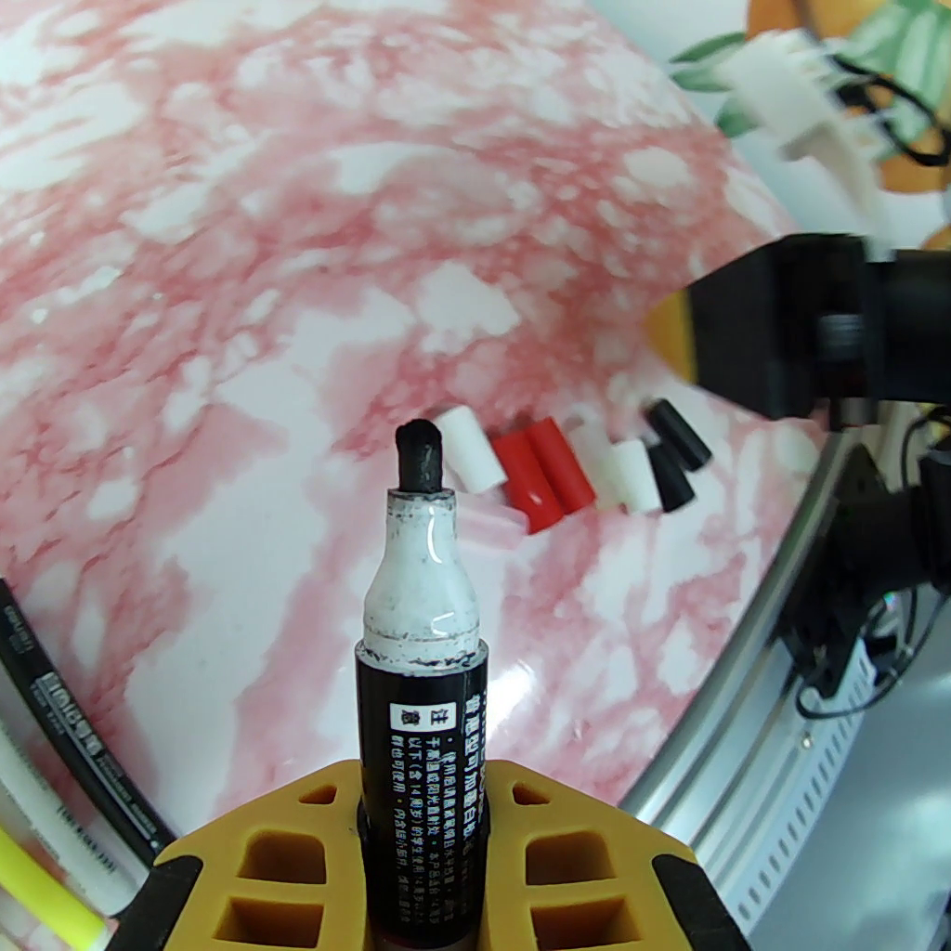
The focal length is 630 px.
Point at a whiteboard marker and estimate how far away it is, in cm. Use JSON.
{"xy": [95, 877], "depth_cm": 13.1}
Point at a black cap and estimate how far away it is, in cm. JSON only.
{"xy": [660, 414], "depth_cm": 26.7}
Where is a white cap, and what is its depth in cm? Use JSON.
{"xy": [471, 457], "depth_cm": 22.5}
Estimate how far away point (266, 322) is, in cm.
22.2
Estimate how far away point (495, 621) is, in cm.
22.2
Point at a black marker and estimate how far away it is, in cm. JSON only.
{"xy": [422, 652], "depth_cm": 6.4}
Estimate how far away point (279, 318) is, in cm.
22.5
